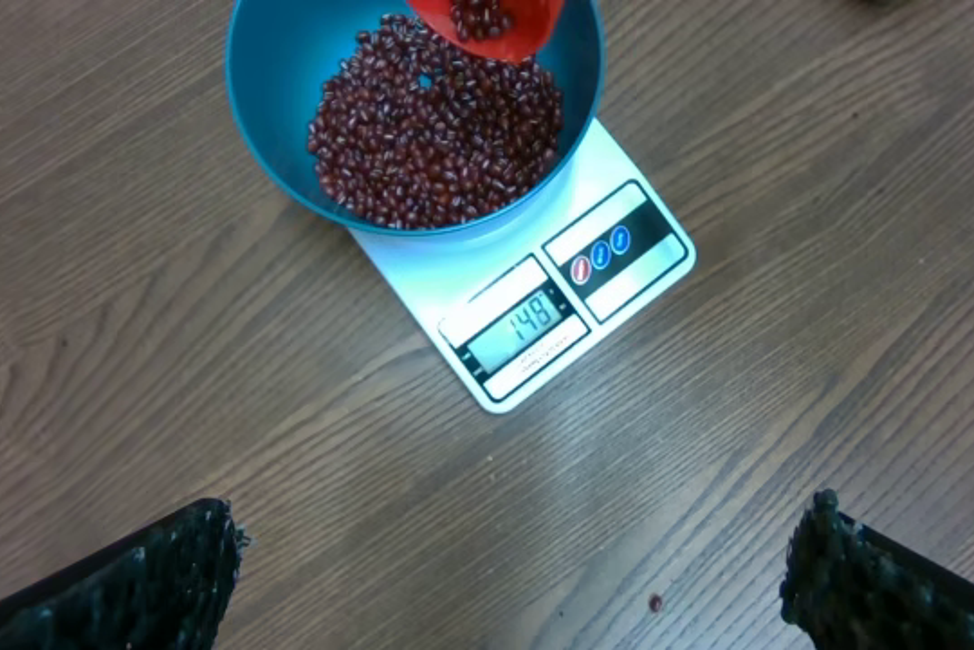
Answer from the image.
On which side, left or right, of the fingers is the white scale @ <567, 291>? right
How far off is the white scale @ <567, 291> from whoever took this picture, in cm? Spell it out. thirty-three centimetres
